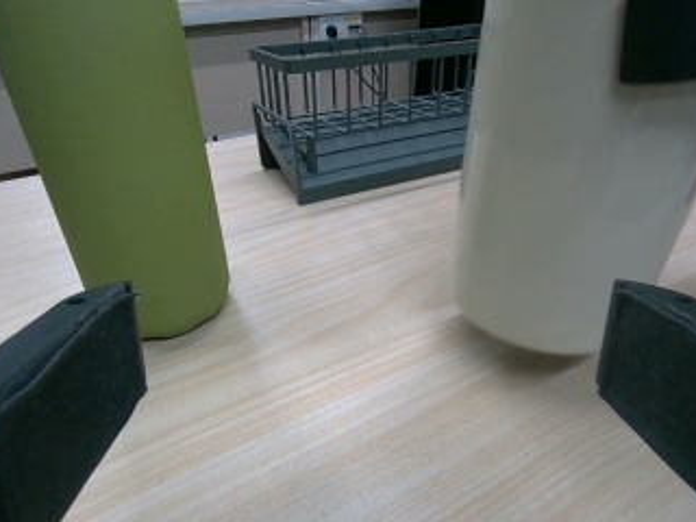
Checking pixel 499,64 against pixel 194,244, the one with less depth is pixel 499,64.
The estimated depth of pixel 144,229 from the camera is 198 millimetres.
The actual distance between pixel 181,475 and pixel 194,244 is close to 99 millimetres.
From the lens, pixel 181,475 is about 165 millimetres away.
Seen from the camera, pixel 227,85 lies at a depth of 1589 millimetres.
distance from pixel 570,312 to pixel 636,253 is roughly 28 millimetres
